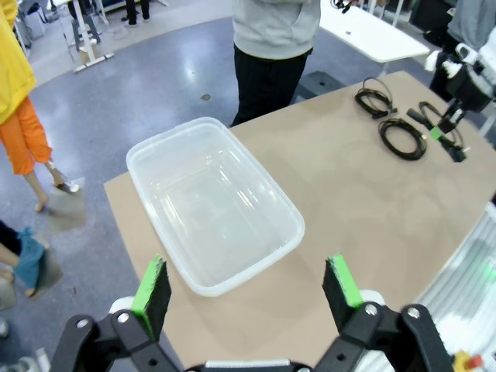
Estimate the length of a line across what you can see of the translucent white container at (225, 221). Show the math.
Real span ≈ 21.3 cm
Edges: (158, 233), (262, 167)
Span in pixels = √((262 − 158)² + (233 − 167)²) = 123 px
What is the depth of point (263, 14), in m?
0.717
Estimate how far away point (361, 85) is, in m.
0.875
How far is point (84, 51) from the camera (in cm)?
258.3
